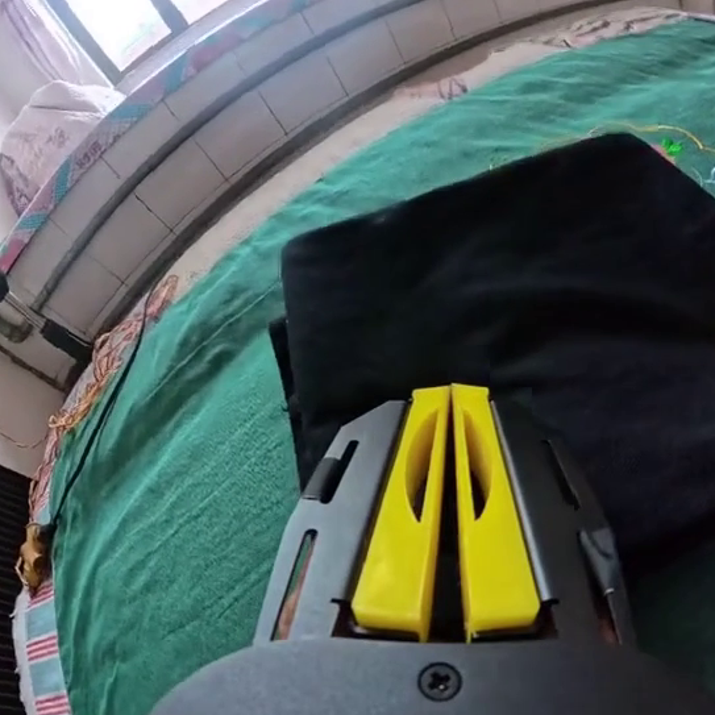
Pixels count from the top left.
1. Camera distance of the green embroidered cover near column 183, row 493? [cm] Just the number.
36.0
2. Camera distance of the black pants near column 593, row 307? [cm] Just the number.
20.1
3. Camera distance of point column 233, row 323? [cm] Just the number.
46.1
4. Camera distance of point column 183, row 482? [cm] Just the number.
36.9
